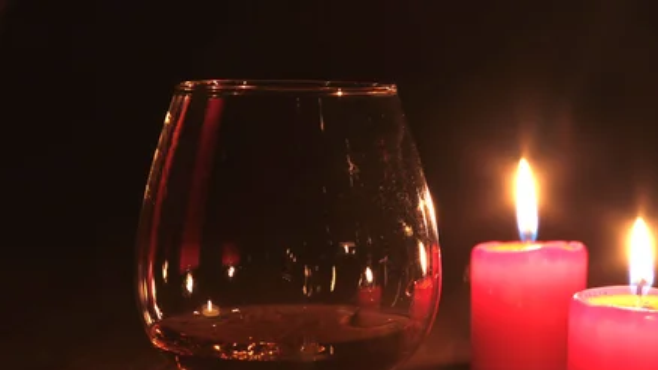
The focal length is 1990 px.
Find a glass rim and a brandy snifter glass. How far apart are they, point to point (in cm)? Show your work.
Glass rim: at (290, 87), depth: about 56.1 cm
Brandy snifter glass: at (287, 272), depth: about 56.6 cm
Gap in the image plane: about 5.2 cm
Depth gap = 56.6 - 56.1 = 0.5 cm
Distance = sqrt(gap in the image plane^2 + depth gap^2) = sqrt(5.2^2 + 0.5^2) = 5.2 cm
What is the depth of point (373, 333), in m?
0.57
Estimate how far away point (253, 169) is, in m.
0.56
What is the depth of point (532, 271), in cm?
75.6
